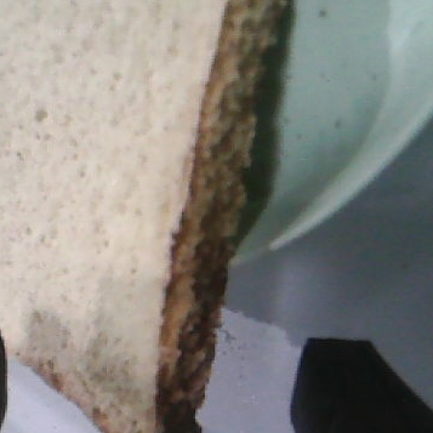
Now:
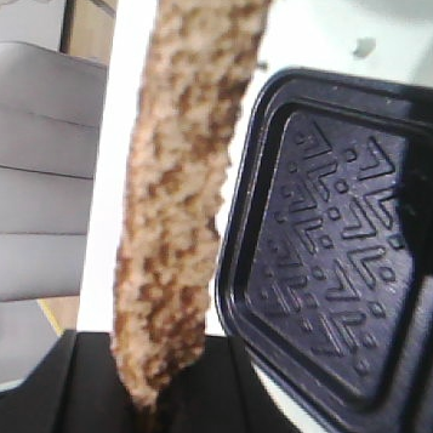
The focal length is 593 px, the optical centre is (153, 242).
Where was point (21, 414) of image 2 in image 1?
on the gripper
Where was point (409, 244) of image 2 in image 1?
out of view
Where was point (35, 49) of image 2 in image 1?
out of view
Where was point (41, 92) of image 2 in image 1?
out of view
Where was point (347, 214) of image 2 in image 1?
out of view
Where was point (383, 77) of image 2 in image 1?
out of view
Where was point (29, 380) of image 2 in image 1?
on the gripper
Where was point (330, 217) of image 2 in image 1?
out of view
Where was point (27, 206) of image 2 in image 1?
out of view
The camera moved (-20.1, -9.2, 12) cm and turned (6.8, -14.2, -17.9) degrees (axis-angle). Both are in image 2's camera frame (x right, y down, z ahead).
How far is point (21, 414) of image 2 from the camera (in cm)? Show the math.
In image 1: it moves with the camera, so can't triangulate
Depth by eye ≈ 8.2 cm
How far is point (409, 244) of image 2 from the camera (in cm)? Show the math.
In image 1: out of view, so can't triangulate
Depth by eye ≈ 21.2 cm
